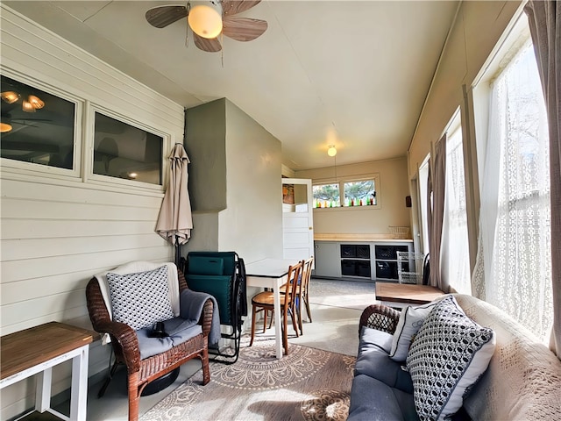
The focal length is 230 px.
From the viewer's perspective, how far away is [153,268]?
2.19 metres

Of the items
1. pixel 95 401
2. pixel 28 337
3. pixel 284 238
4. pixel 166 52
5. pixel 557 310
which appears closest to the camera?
pixel 557 310

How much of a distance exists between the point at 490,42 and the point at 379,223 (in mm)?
4611

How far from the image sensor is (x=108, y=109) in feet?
7.20

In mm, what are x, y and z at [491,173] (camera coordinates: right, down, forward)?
(1233, -218, 1372)

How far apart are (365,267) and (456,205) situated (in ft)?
10.5

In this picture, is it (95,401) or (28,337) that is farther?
(95,401)

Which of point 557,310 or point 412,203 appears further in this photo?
point 412,203

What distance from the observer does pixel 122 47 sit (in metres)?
2.02

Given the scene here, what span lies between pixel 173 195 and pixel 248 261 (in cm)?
123

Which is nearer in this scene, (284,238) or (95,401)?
(95,401)

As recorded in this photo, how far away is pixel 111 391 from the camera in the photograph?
1.84m

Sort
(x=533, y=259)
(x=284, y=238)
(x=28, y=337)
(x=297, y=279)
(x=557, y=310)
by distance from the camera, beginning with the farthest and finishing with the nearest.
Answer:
1. (x=284, y=238)
2. (x=297, y=279)
3. (x=28, y=337)
4. (x=533, y=259)
5. (x=557, y=310)

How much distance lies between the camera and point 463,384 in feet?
3.09

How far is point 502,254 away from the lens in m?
1.29

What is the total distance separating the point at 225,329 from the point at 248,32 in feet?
9.33

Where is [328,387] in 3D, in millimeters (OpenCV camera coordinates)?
(372, 1374, 1825)

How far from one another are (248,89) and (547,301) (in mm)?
2860

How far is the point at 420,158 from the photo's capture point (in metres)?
3.65

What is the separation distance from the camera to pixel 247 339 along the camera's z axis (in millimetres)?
2676

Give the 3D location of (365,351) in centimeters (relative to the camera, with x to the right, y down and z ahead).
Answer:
(53, 88, 146)

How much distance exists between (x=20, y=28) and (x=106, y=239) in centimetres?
163

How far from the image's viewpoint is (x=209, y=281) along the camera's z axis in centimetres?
239
